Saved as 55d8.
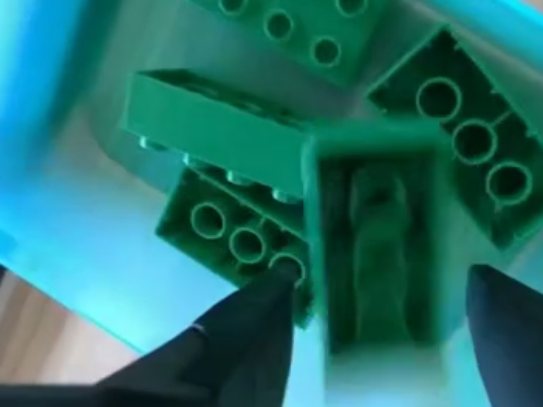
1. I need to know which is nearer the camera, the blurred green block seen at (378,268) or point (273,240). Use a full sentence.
For the blurred green block seen at (378,268) versus point (273,240), closer to the camera is the blurred green block seen at (378,268).
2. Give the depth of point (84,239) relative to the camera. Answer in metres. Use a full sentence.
Seen from the camera, point (84,239) lies at a depth of 0.178m.
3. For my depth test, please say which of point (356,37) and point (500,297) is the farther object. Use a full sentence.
Of the two, point (356,37) and point (500,297), the farther is point (356,37).
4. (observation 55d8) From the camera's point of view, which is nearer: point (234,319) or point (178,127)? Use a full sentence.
Of point (234,319) and point (178,127), the lower depth value goes to point (234,319).
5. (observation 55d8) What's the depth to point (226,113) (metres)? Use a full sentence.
Point (226,113) lies at roughly 0.155m from the camera.
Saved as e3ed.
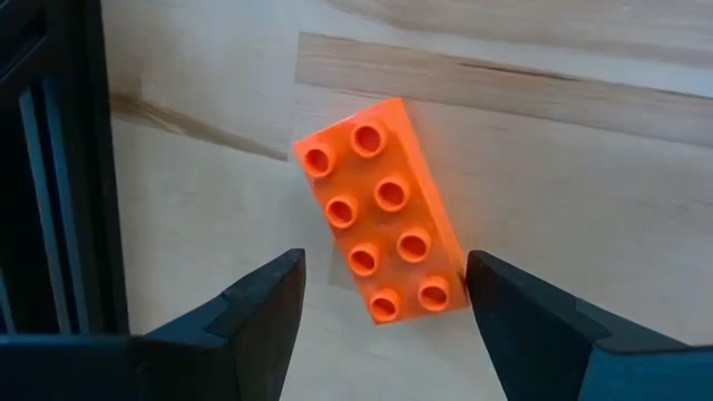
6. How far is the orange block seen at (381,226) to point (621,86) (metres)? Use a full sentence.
The real-world distance between the orange block seen at (381,226) and point (621,86) is approximately 0.074m.
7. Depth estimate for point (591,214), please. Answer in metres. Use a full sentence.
The camera is separated from point (591,214) by 0.107m.
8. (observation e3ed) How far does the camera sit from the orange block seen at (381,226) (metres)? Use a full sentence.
The camera sees the orange block seen at (381,226) at a depth of 0.102m.
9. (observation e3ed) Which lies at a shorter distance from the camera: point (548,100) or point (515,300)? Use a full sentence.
In the comparison between point (548,100) and point (515,300), the closer to the camera is point (515,300).
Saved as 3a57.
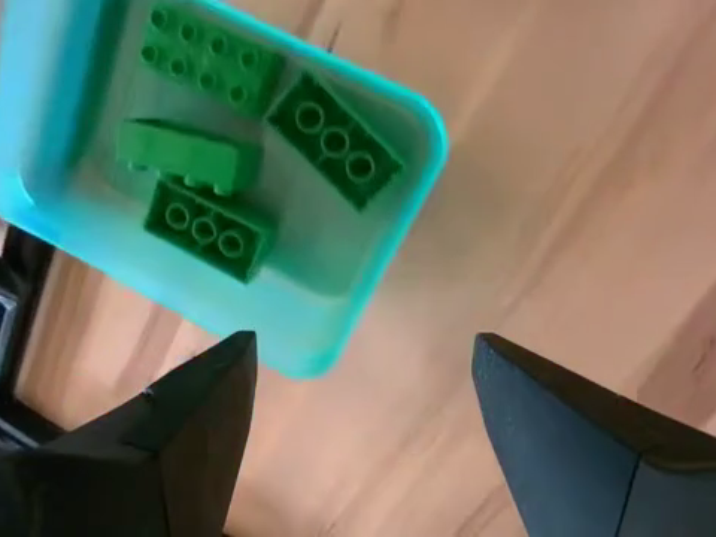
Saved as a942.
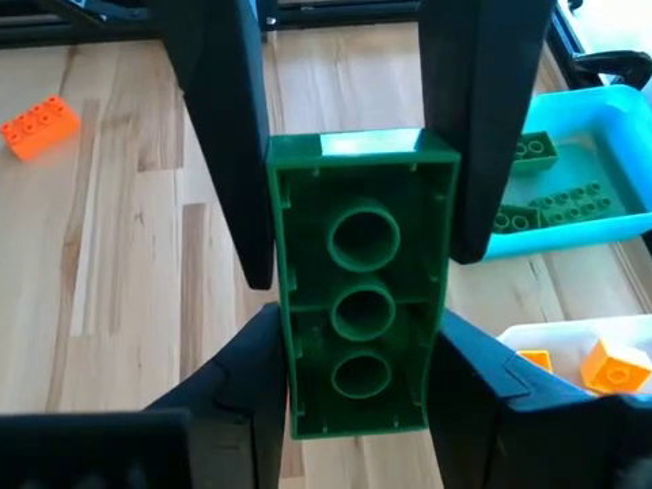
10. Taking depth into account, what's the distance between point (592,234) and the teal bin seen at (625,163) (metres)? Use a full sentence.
The real-world distance between point (592,234) and the teal bin seen at (625,163) is approximately 0.104m.
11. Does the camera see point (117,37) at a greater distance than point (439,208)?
Yes.
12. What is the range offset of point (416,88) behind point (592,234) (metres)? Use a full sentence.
Along the viewing axis, point (416,88) lies beyond point (592,234) by 0.107m.
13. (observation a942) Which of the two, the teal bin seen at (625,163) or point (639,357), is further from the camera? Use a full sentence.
Of the teal bin seen at (625,163) and point (639,357), the one sitting further away is the teal bin seen at (625,163).
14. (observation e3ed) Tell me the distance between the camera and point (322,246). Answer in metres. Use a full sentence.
From where the picture was taken, point (322,246) is about 0.141m away.
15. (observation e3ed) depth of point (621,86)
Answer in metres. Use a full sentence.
The z-distance from the camera to point (621,86) is 0.095m.
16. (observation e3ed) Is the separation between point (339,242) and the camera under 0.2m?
Yes.
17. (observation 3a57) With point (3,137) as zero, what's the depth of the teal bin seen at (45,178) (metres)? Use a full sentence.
Along the optical axis, the teal bin seen at (45,178) is offset behind point (3,137) by 0.034m.
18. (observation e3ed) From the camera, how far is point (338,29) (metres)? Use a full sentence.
The scene depth at point (338,29) is 0.113m.
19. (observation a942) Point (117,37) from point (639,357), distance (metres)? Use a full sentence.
Measured point to point, point (117,37) and point (639,357) are 0.572m apart.
